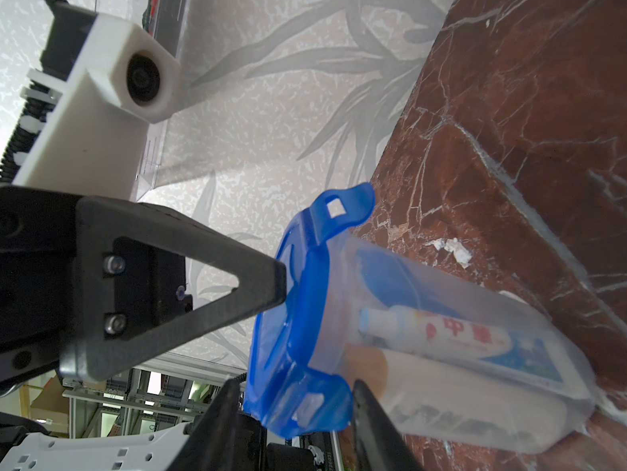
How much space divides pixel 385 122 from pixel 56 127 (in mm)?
447

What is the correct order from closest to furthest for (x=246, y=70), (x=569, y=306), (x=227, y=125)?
(x=569, y=306), (x=246, y=70), (x=227, y=125)

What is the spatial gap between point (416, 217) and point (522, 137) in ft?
0.35

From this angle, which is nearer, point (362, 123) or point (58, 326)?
point (58, 326)

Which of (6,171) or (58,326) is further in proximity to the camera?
(6,171)

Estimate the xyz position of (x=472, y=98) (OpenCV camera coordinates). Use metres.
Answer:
(0.148, -0.120, 0.268)

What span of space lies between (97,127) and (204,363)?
649mm

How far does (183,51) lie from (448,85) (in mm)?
365

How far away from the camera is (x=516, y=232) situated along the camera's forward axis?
0.622 ft

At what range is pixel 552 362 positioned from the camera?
131mm

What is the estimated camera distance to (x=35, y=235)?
82 mm

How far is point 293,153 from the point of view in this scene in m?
0.47

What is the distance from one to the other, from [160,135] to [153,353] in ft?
1.42

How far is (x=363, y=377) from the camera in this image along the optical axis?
0.315ft

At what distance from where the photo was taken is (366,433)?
0.243ft

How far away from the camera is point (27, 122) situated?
117mm

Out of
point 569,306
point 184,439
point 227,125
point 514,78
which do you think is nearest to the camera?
point 569,306

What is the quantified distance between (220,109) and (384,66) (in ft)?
0.87

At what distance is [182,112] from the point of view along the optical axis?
1.378 ft

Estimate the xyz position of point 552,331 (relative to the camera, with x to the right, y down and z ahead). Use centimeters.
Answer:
(11.9, 4.5, 14.6)

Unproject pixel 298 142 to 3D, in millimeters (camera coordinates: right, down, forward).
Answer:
(-28, -148, 462)

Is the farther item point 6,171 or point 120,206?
point 6,171

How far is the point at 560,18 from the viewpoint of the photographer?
0.21 m
